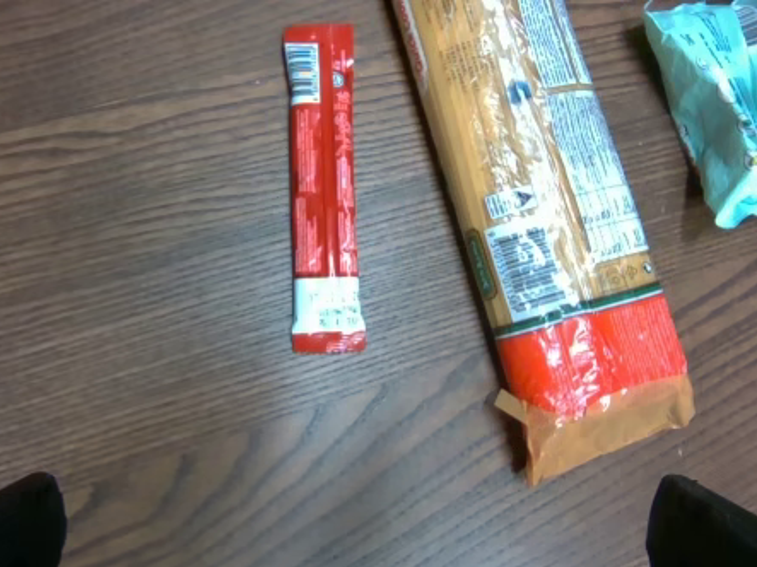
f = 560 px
For alignment with the green packet at 747,130, how should the TCP move across and up or down in its own frame? Use inches.
right: 7.7in, up: 1.3in
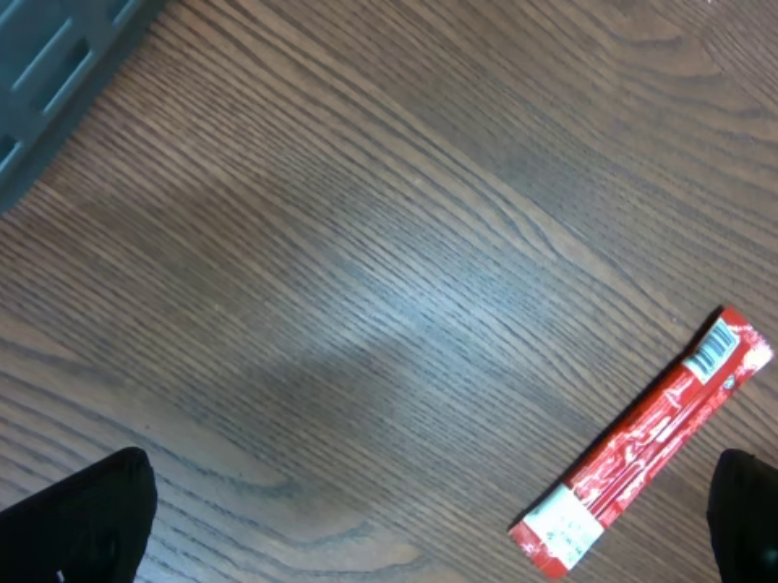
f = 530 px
For alignment with the red packet at 561,527, how should the TCP move across and up or down in its own frame? Use inches.
right: 2.5in, down: 5.0in
